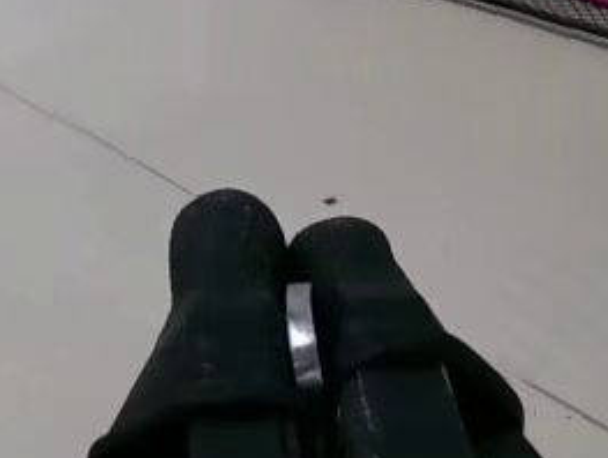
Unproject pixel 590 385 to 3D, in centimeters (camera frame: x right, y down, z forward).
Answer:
(7.3, 4.0, 24.5)

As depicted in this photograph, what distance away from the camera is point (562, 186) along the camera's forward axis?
0.30m

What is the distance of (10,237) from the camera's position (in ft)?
0.91

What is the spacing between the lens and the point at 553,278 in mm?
274

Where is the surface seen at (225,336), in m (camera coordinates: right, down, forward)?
(-0.007, 0.009, 0.075)

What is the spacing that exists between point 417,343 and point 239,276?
0.02m

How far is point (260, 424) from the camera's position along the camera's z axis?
0.07 m

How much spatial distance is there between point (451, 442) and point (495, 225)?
23.0 centimetres

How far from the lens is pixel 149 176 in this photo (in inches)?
11.90

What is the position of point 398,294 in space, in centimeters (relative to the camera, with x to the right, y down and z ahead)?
(0.8, 0.6, 8.4)

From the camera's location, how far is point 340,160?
31.2cm

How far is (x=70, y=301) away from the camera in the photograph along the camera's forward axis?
258mm

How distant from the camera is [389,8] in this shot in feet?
1.28

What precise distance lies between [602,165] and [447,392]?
26.0 cm

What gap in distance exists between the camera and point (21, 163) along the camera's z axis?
0.31 meters
